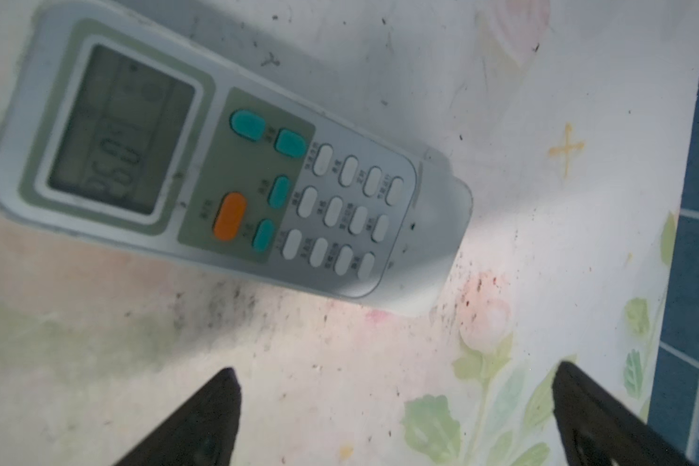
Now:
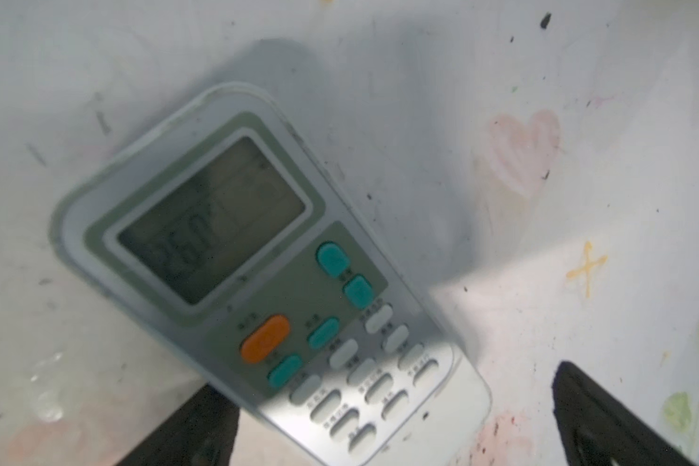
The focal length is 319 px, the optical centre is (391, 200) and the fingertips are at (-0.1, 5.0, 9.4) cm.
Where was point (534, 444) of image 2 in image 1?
[511, 311]
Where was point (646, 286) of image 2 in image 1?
[616, 183]
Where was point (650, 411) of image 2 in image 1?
[614, 309]
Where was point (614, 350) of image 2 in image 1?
[586, 237]
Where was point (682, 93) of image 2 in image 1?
[654, 5]
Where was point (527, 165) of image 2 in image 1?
[520, 33]
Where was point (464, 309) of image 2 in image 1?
[458, 157]
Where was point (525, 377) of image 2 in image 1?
[507, 241]
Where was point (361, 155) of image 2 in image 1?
out of view
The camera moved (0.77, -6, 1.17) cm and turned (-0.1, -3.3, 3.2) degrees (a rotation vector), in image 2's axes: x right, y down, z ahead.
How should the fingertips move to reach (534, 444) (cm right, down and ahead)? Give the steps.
Same point in image 1: (511, 311)
Lens distortion: small
Without the rotation = (511, 311) rotated by (0.1, 3.3, -3.2) degrees = (539, 306)
Disparity in y = 306 - 444 = -138 px
Pixels from centre = 306 - 200 = 106 px
Depth = (focal length * move down - pixels from centre * move ahead) / disparity = (319 * (-6) - 106 * 1.17) / (-138) = (-1914 - 124.02) / (-138) = -2038.02 / (-138) = 14.8 cm
Right of the camera ≈ 6.6 cm
Down from the camera ≈ 10.6 cm
Offset = (right, down, depth) - fingertips = (6.6, 10.6, 14.8) - (-0.1, 5.0, 9.4) = (6.7, 5.6, 5.4) cm
Between the fingers? no
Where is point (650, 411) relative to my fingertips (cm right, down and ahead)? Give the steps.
Same point in image 1: (614, 309)
Lens distortion: small
Without the rotation = (614, 309) rotated by (0.1, 3.3, -3.2) degrees = (648, 299)
Disparity in y = 299 - 411 = -112 px
Pixels from centre = 299 - 200 = 99 px
Depth = (focal length * move down - pixels from centre * move ahead) / disparity = (319 * (-6) - 99 * 1.17) / (-112) = (-1914 - 115.83) / (-112) = -2029.83 / (-112) = 18.1 cm
Right of the camera ≈ 14.7 cm
Down from the camera ≈ 11.2 cm
Offset = (right, down, depth) - fingertips = (14.7, 11.2, 18.1) - (-0.1, 5.0, 9.4) = (14.8, 6.2, 8.7) cm
Between the fingers? no
